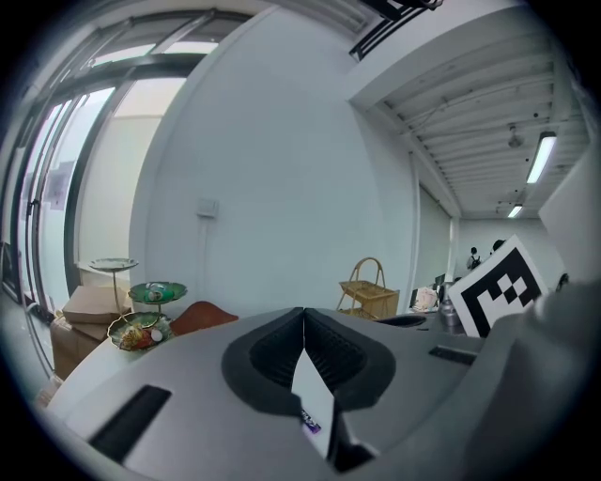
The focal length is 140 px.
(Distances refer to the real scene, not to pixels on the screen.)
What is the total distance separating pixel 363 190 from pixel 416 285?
1.878 metres

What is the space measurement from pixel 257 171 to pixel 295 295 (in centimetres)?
69.2

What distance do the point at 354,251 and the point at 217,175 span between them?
0.928m

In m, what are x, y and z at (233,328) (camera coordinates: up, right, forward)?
(-0.053, -0.041, 0.071)

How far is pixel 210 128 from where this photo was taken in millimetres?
527

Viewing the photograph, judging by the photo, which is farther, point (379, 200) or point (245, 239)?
point (379, 200)

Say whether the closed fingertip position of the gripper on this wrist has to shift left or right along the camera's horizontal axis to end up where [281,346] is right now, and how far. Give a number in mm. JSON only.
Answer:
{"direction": "left", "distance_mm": 21}

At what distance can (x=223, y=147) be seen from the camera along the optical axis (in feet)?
1.864

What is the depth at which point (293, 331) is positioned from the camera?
0.089 metres

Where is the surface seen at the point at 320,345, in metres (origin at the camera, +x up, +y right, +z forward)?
(-0.072, 0.012, 0.082)

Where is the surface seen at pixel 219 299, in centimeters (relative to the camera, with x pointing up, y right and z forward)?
(-29.0, -40.1, 59.5)

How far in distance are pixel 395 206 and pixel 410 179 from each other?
22.61 inches

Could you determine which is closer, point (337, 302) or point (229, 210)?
point (229, 210)

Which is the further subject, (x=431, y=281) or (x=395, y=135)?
(x=431, y=281)

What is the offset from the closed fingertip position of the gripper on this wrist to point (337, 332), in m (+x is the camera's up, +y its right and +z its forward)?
(0.000, 0.012, -0.039)

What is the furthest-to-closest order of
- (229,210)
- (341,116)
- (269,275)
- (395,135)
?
(395,135)
(341,116)
(269,275)
(229,210)

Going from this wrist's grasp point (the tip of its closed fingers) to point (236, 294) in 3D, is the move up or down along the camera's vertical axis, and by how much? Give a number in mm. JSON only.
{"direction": "down", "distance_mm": 218}

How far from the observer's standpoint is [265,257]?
689mm

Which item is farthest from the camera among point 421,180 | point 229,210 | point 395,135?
point 421,180

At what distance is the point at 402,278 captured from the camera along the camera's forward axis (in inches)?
51.15

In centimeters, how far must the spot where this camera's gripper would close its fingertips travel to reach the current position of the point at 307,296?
74.6

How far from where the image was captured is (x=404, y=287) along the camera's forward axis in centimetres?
133.7

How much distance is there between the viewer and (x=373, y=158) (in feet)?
3.385

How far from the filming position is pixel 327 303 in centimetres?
86.5

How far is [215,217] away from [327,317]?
2.176 ft

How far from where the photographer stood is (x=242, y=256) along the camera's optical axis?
64.2cm

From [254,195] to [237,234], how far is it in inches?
7.99
